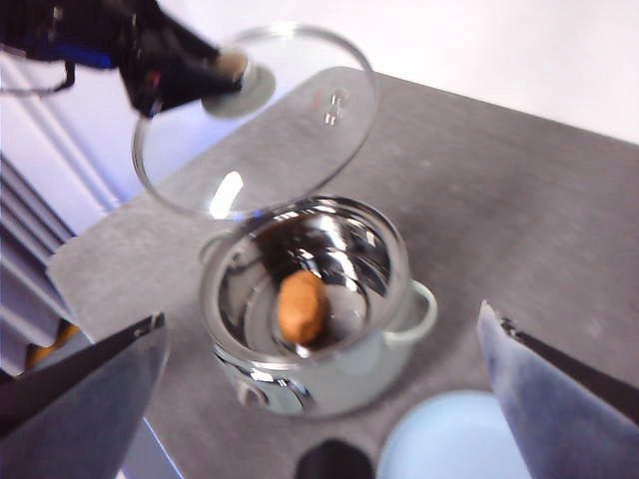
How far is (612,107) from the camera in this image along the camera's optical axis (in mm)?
698

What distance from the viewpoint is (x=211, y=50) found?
39.3 cm

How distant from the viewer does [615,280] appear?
1.832 feet

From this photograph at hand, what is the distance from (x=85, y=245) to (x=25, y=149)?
63.9 centimetres

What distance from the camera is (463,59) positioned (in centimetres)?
84.0

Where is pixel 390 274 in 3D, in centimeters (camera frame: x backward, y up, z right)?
(-49.7, -4.1, 7.0)

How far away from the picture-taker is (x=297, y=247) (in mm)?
597

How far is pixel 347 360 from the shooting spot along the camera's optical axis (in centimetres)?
43.7

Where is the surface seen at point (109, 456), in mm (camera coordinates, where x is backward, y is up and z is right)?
(-100, -48, -48)

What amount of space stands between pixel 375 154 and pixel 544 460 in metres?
0.75

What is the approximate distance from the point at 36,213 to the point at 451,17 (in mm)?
1266

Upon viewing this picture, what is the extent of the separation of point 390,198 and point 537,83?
12.57 inches

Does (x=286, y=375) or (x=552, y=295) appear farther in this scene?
(x=552, y=295)

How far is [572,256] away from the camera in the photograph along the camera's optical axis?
23.34 inches

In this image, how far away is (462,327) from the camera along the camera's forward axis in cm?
56.1

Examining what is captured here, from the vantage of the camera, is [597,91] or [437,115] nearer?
[597,91]

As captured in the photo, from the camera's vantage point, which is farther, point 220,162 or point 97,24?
point 220,162
